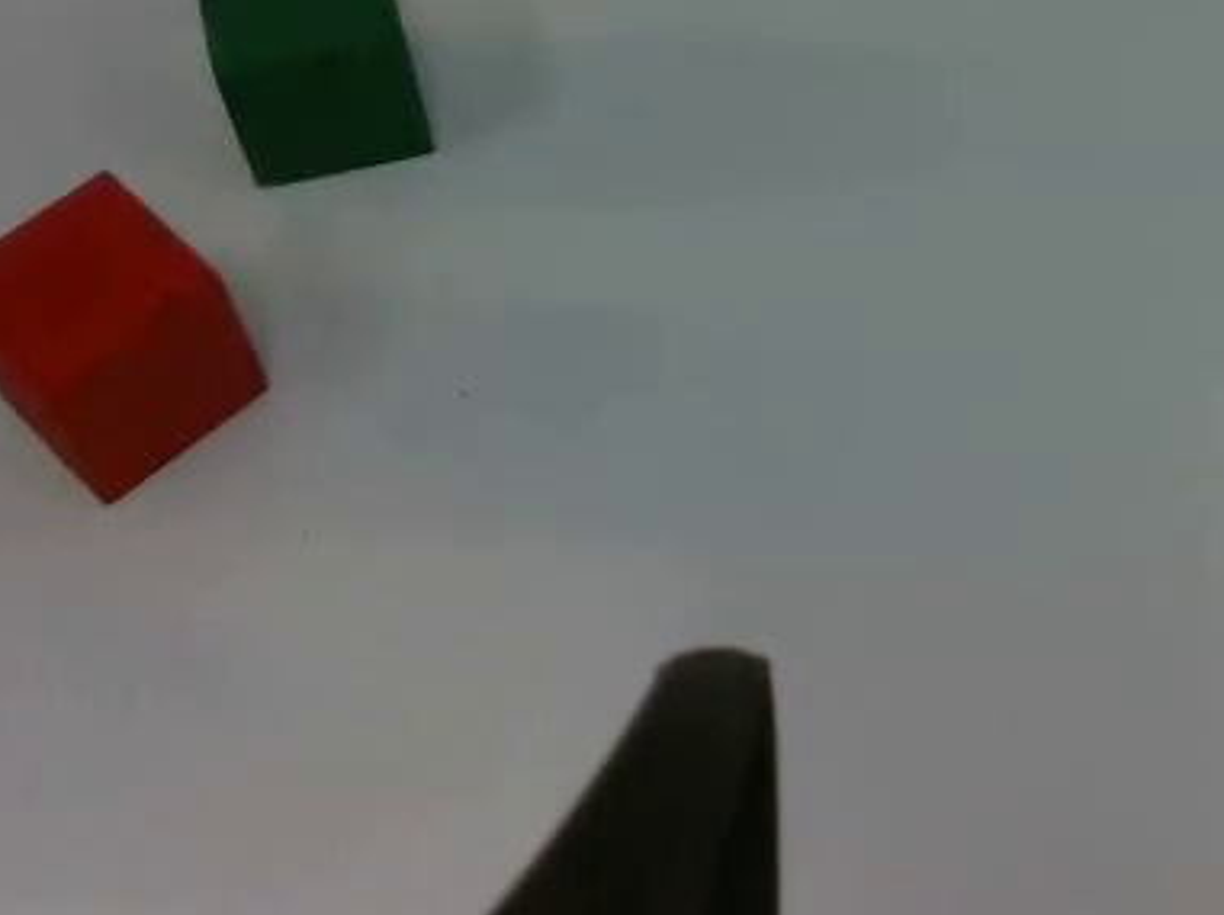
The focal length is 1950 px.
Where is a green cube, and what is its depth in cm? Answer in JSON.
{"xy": [310, 59], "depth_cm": 51.2}
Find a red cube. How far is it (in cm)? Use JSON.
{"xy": [97, 322], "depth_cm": 45.4}
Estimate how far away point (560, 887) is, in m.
0.089
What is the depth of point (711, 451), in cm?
49.2
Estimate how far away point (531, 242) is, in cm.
53.3
